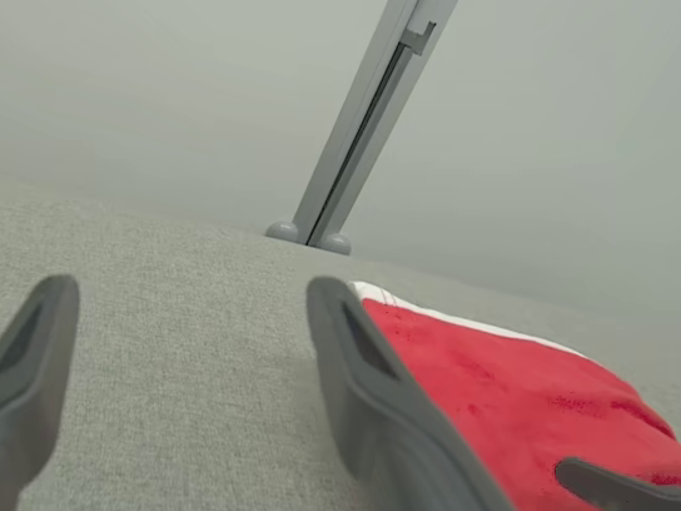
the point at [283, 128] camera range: 675mm.
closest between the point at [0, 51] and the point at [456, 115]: The point at [0, 51].
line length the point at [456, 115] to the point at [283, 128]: 193mm.
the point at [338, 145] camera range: 703mm.
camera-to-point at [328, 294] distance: 99mm.
